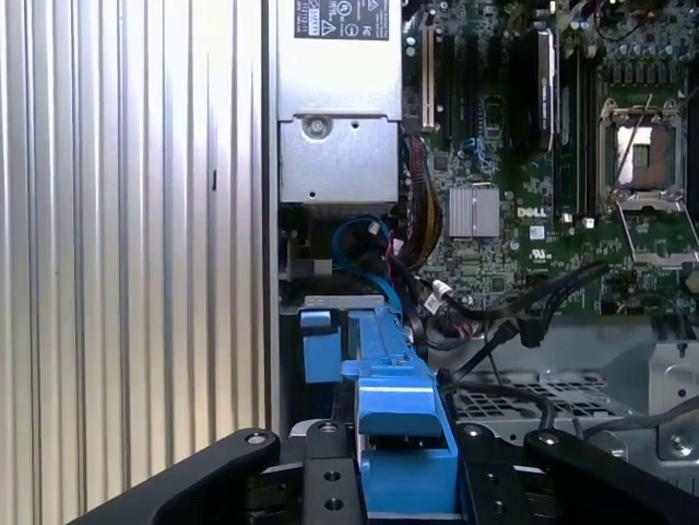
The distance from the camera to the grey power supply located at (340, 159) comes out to 22.8 centimeters.
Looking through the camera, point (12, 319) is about 38.2 centimeters away.
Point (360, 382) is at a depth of 12.1 centimeters.
